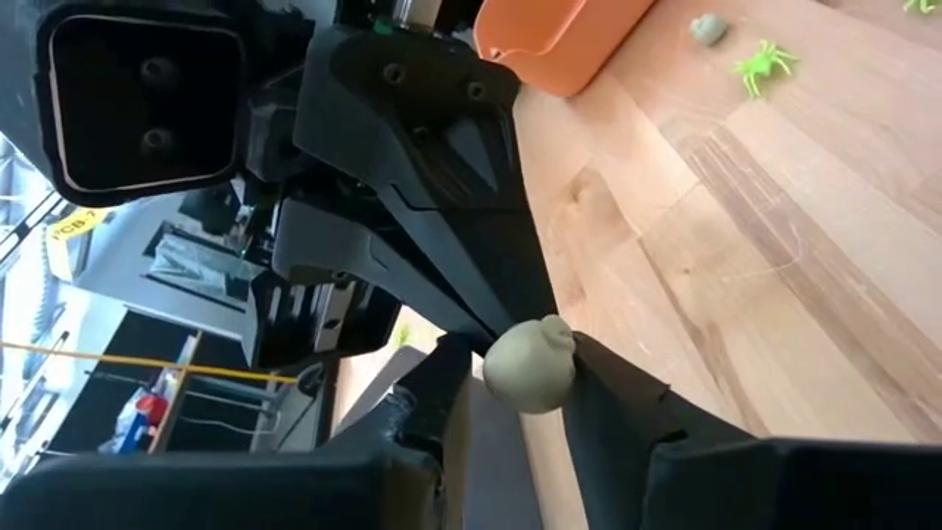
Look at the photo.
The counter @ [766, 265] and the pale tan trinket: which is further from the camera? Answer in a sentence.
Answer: Of the pair the counter and the pale tan trinket, the one farther out is the counter.
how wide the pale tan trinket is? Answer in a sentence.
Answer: The estimated width of the pale tan trinket is 1.8 centimeters.
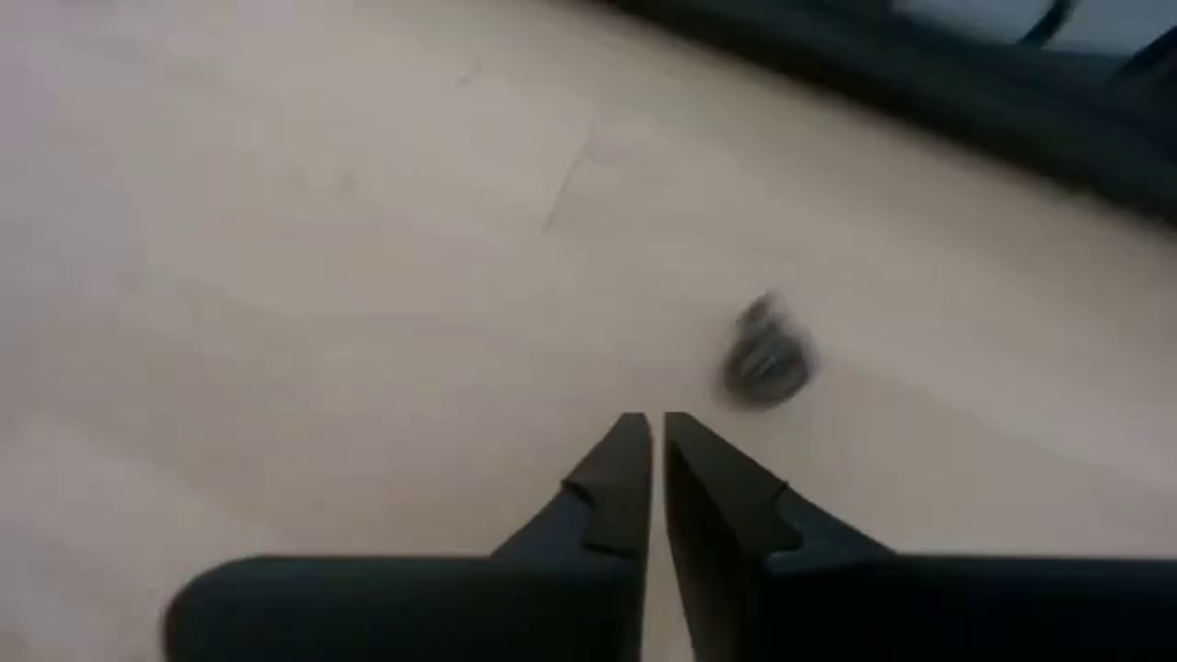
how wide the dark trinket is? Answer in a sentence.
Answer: The estimated width of the dark trinket is 2.4 centimeters.
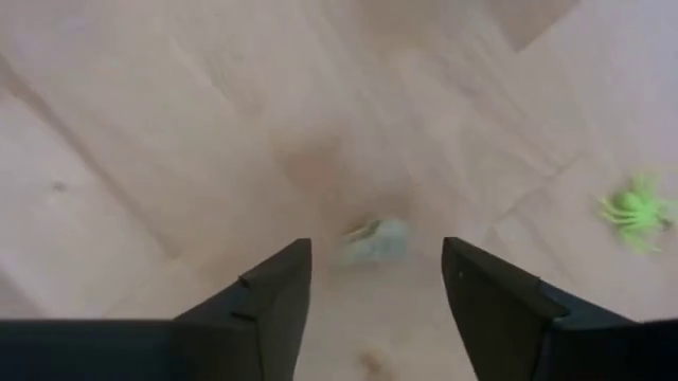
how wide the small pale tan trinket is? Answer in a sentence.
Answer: The estimated width of the small pale tan trinket is 1.5 centimeters.
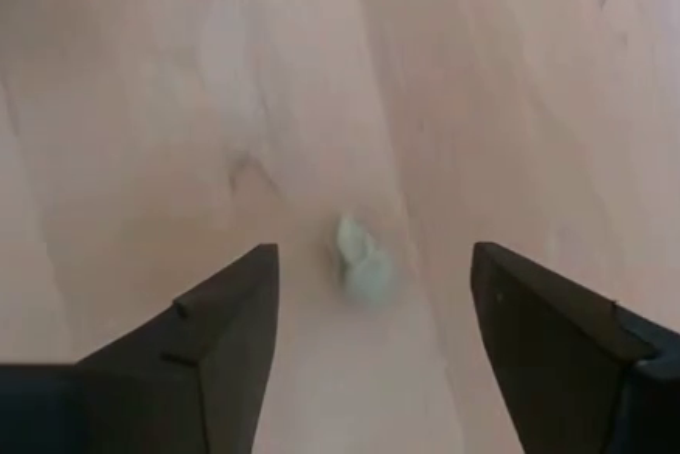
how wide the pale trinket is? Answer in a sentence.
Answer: The estimated width of the pale trinket is 1.4 centimeters.
